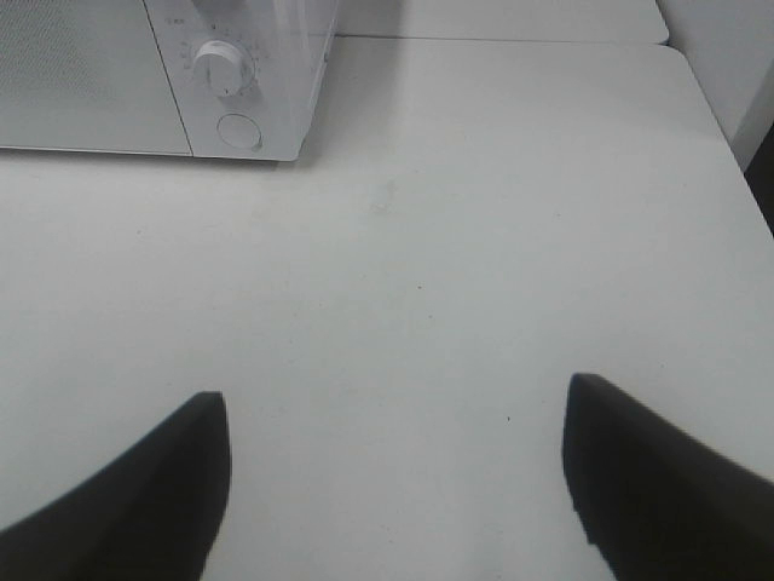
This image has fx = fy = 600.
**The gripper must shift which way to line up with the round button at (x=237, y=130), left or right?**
left

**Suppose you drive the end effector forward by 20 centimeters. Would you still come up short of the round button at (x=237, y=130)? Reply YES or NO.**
YES

